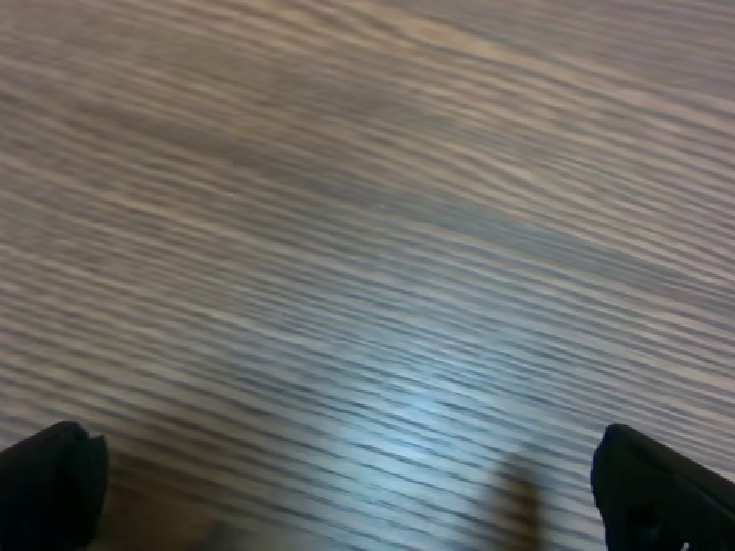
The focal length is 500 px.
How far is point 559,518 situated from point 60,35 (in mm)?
190

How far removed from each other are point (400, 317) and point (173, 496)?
66 millimetres

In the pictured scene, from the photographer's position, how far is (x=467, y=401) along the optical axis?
4.76 inches

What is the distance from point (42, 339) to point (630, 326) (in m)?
0.147

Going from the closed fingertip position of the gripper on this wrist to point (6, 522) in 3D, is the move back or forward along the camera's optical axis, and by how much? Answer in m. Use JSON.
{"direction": "back", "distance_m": 0.023}

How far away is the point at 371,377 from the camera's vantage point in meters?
0.119

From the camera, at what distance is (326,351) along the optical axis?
12.0 cm

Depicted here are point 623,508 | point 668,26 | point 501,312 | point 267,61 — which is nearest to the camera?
point 623,508

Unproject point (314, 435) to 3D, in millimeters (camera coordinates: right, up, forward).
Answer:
(-12, -36, 112)

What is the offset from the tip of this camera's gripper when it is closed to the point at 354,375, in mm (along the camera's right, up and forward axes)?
(4, 10, 24)

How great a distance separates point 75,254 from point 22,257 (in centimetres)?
1.3

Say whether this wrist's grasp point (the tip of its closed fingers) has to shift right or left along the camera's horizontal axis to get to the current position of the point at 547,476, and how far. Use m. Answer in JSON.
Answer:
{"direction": "right", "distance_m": 0.049}

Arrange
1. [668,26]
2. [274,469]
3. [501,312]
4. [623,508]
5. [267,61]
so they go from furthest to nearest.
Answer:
[668,26] → [267,61] → [501,312] → [274,469] → [623,508]

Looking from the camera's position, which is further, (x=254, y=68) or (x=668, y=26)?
(x=668, y=26)

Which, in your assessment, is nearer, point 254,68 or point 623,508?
point 623,508

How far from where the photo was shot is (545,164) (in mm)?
155

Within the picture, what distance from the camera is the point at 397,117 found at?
153 millimetres

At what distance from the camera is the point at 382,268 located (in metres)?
0.131

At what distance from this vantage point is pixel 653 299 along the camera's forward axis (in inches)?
5.59

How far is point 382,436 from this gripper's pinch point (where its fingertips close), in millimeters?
22

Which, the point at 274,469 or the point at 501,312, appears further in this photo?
the point at 501,312

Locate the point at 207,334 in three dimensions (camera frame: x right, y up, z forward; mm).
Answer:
(-38, -14, 116)

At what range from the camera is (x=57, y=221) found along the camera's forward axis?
0.397 ft

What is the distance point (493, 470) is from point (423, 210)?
2.72 inches

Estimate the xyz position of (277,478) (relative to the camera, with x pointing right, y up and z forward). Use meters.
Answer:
(-0.020, -0.044, 0.107)

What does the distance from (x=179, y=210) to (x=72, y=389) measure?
5.1cm

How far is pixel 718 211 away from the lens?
159mm
